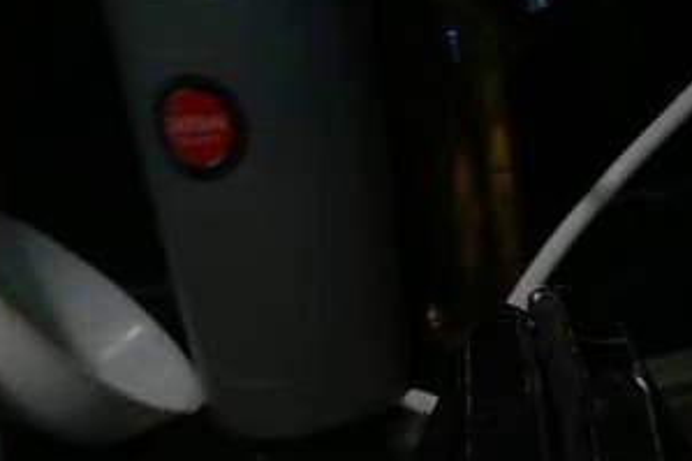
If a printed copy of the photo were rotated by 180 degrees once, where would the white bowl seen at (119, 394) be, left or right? right
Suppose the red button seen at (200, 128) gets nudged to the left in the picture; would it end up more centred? no
